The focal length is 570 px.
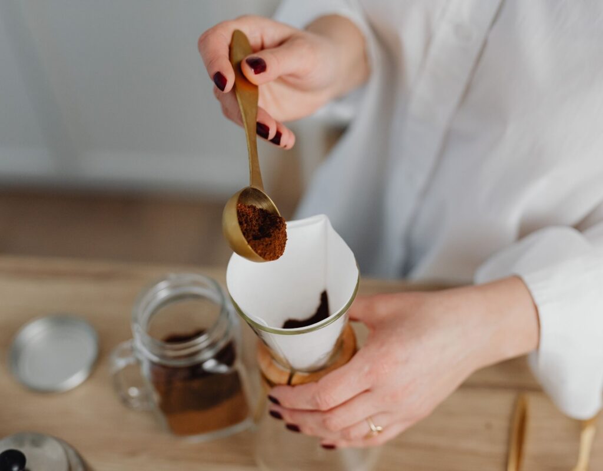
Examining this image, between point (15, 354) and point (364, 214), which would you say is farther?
point (364, 214)

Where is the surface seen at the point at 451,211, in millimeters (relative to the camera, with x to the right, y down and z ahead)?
(186, -30, 705)

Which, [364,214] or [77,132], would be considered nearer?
[364,214]

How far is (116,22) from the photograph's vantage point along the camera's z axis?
134 cm

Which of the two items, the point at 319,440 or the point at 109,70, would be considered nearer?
the point at 319,440

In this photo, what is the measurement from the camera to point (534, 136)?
585mm

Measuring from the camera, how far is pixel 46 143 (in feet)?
5.45

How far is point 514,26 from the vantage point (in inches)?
21.9

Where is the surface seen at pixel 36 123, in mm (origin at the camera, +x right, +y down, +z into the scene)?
(-750, -317, 1608)

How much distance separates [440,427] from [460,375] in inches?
2.9

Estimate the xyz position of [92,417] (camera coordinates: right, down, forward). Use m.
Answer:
(-0.22, 0.19, 0.59)

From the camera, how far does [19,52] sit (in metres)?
1.45

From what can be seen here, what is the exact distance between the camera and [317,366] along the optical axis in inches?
18.6

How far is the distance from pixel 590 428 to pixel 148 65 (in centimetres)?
125

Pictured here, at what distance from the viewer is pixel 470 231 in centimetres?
69

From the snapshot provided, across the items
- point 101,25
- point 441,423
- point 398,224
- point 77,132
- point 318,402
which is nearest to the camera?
point 318,402

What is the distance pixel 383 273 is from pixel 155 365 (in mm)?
501

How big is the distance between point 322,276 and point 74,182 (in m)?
1.49

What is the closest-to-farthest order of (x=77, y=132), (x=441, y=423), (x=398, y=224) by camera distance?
(x=441, y=423), (x=398, y=224), (x=77, y=132)

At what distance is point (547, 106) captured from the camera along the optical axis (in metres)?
0.56

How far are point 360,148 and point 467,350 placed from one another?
390 millimetres

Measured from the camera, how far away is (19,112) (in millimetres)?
1579

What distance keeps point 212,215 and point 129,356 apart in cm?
114
